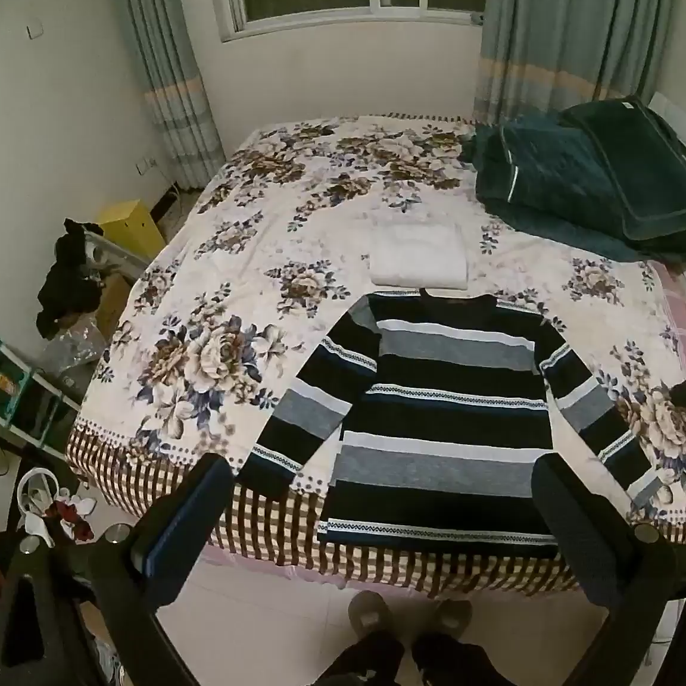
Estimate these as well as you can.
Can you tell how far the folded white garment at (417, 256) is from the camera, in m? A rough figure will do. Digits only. 0.91
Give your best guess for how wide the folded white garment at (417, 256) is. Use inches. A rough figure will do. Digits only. 10
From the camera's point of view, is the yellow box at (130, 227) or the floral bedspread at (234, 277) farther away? yellow box
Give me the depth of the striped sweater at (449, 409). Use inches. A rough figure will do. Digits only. 30
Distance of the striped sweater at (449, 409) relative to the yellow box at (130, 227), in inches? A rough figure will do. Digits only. 66
